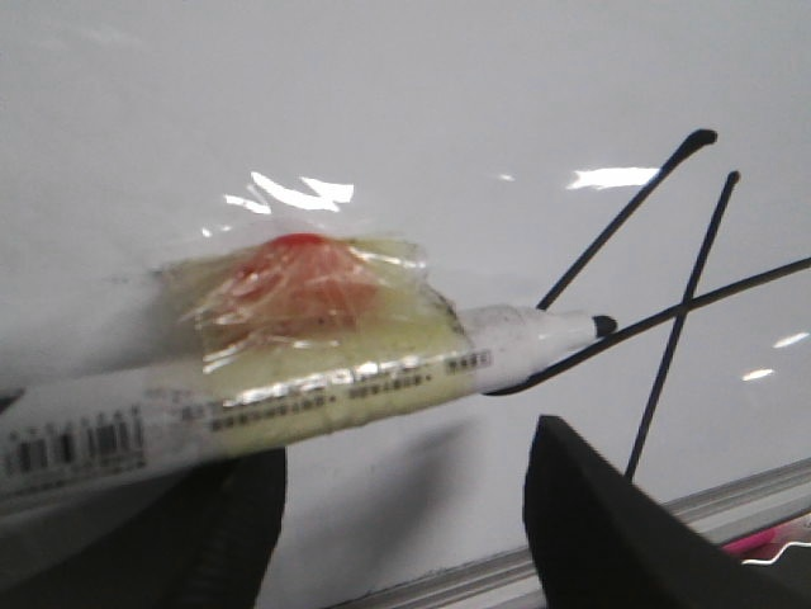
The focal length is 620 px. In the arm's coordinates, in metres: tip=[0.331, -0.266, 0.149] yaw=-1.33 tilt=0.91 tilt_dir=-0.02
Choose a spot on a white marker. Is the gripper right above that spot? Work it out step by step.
White marker: pixel (318, 382)
Spot straight below the gripper: (370, 479)
Gap right in the picture ≈ -0.022 m
Gap up in the picture ≈ 0.004 m
Picture right, in the arm's axes = (cos(yaw), sin(yaw)) = (cos(-1.33), sin(-1.33)) = (0.238, -0.971)
Picture up, in the arm's axes = (-sin(yaw), cos(yaw)) = (0.971, 0.238)
Move = gap right · picture right + gap up · picture up = -0.022 · (0.238, -0.971) + 0.004 · (0.971, 0.238) = (-0.001, 0.022) m
New position = tip + move = (0.331, -0.266) + (-0.001, 0.022) = (0.330, -0.244) m
Length of the move = √((-0.001)² + 0.022²) = 0.022 m
Lined up (within 0.02 m)? 0.022 ≥ 0.02, so no
